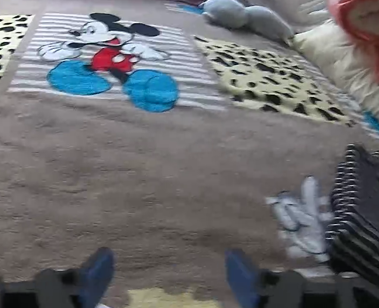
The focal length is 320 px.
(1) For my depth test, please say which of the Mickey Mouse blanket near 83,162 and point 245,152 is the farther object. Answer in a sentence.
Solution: Point 245,152 is deeper.
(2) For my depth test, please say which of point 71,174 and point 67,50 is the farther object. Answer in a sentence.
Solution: Point 67,50 is deeper.
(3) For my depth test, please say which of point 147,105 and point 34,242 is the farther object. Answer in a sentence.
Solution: Point 147,105 is deeper.
